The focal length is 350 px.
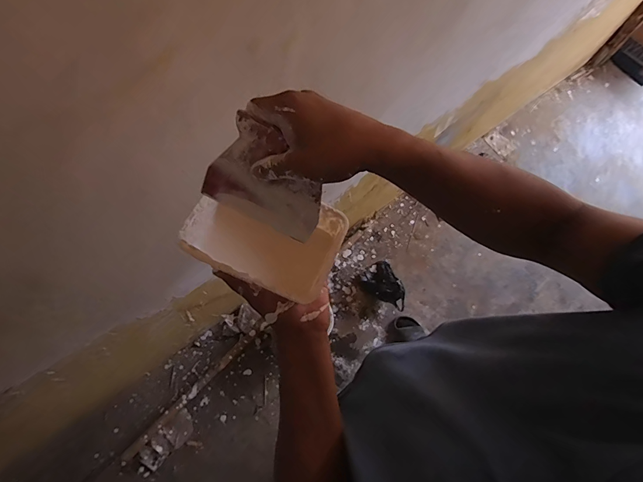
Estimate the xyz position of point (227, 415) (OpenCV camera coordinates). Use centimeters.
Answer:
(-33.9, 63.3, 127.4)

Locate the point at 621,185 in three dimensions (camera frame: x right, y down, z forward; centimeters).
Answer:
(133.8, -25.1, 154.7)

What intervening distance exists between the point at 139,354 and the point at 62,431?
338 mm

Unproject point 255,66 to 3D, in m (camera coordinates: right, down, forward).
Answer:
(-0.079, -0.209, 0.417)

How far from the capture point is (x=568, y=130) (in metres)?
1.604

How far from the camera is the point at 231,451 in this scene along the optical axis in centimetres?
123.6

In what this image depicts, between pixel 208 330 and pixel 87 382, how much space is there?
0.414 m

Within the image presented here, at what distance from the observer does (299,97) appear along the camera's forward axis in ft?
0.962

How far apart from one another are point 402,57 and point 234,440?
129.4cm

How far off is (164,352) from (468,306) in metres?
1.199

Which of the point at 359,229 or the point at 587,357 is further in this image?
the point at 359,229

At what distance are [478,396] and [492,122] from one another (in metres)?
1.680

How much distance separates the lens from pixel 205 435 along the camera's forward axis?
1244 millimetres

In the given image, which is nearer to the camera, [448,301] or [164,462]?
[164,462]

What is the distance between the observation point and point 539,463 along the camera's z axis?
19.9cm

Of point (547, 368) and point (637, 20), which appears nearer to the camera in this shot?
point (547, 368)

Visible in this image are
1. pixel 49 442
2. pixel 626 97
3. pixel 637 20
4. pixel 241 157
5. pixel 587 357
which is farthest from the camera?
pixel 626 97

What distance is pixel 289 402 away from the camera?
38.9 centimetres

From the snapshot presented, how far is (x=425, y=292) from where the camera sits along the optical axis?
4.692ft

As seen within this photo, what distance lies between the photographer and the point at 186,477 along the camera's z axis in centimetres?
119.0

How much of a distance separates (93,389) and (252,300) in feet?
3.809

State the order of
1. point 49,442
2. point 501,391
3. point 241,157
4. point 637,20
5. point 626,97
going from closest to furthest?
1. point 501,391
2. point 241,157
3. point 49,442
4. point 637,20
5. point 626,97

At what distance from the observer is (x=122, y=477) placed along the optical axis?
1189mm
